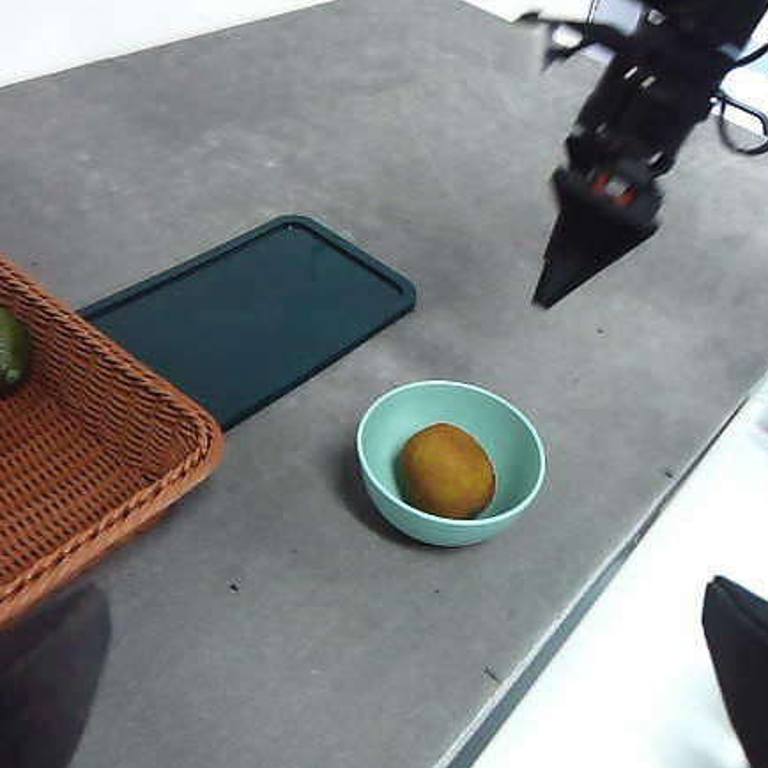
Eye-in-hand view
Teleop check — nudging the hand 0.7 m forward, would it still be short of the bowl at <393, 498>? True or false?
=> False
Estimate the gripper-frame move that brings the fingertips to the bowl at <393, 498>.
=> 1.1 cm left / 14.8 cm down / 32.9 cm forward
